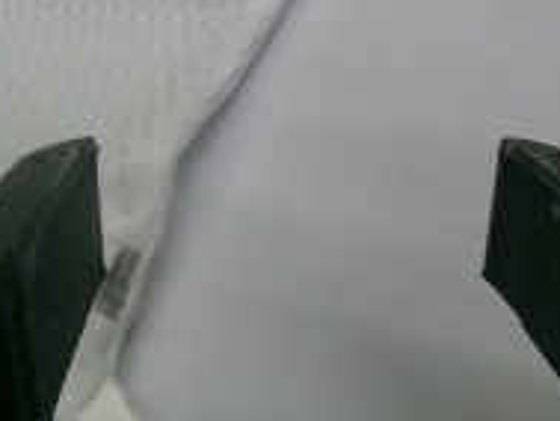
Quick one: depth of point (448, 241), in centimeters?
14.4 cm
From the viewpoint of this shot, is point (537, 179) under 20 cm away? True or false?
true
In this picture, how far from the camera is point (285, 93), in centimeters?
18.0 cm
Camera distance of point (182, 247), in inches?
6.2 in
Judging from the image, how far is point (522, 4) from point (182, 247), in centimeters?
11.9 cm
